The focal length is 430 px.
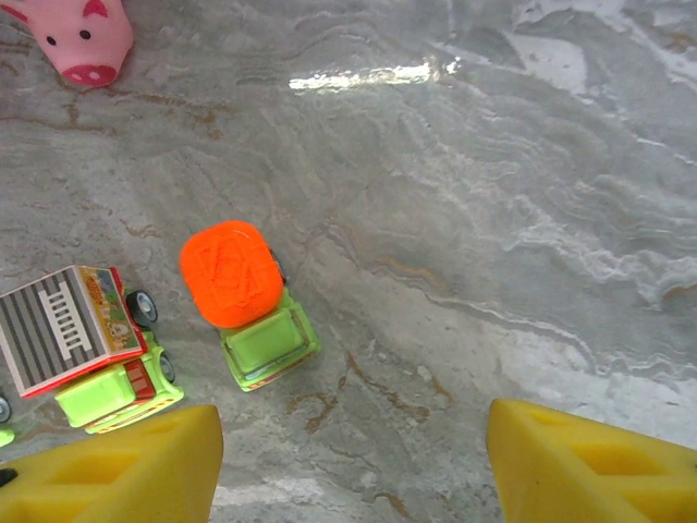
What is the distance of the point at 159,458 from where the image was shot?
6.8cm

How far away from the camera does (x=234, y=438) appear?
147 mm

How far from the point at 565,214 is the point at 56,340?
171mm

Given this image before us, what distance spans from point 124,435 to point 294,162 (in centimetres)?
10.9

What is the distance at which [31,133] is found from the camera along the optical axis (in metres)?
0.16

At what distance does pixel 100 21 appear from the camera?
0.14 metres

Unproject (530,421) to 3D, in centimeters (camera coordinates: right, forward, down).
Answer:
(3.4, 7.8, 2.9)

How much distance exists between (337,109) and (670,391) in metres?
0.16

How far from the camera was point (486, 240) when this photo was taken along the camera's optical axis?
15.6 centimetres

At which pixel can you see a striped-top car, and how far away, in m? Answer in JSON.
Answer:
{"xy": [82, 349], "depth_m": 0.114}

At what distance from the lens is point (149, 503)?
0.209 ft

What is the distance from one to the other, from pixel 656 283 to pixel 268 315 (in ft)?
0.46

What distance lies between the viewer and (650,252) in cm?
15.6

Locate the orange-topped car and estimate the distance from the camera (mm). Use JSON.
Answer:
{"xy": [245, 294], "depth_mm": 116}

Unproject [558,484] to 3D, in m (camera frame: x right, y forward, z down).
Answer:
(0.032, 0.064, 0.034)

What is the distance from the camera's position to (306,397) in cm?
14.9
